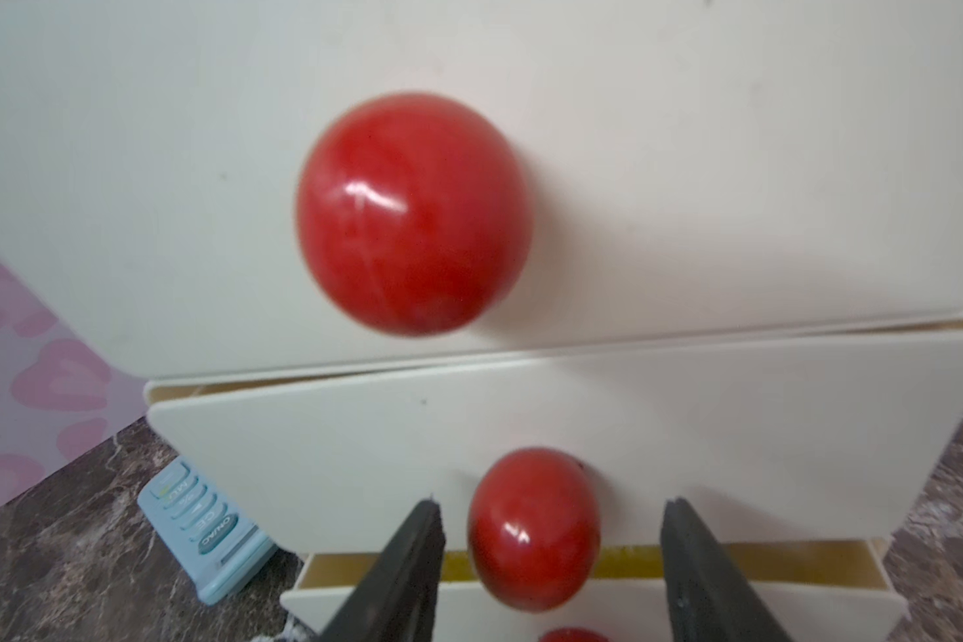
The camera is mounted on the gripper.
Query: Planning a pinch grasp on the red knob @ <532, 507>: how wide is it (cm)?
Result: Roughly 2.8cm.
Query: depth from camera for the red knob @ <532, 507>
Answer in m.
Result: 0.091m.
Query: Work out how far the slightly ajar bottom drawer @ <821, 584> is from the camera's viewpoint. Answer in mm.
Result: Its depth is about 117mm.
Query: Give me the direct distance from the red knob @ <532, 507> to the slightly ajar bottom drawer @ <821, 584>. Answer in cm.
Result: Close to 8.6cm.
